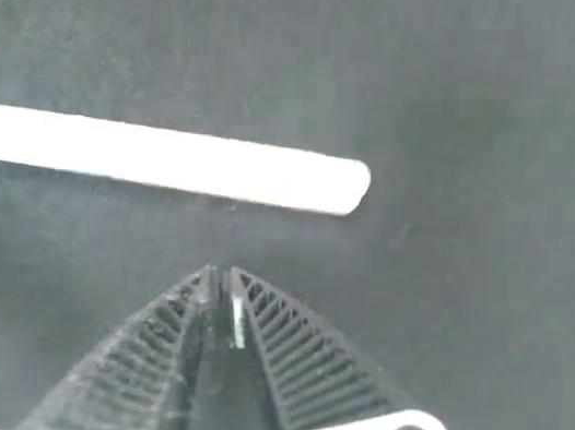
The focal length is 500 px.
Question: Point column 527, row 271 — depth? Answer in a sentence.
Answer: In this image, the depth of point column 527, row 271 is roughly 163 millimeters.

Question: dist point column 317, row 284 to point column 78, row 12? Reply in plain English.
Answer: Straight-line distance, point column 317, row 284 to point column 78, row 12: 101 millimeters.

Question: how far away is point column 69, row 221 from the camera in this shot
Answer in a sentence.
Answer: In this image, the depth of point column 69, row 221 is roughly 130 millimeters.

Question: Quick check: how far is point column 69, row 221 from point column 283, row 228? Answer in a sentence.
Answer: The 3D distance between point column 69, row 221 and point column 283, row 228 comes to 59 millimeters.

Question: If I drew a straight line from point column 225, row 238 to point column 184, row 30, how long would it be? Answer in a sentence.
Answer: The direct distance between point column 225, row 238 and point column 184, row 30 works out to 60 millimeters.

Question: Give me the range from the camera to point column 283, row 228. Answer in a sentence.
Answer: The scene depth at point column 283, row 228 is 145 millimeters.

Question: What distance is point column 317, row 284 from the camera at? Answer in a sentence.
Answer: The camera is separated from point column 317, row 284 by 147 millimeters.

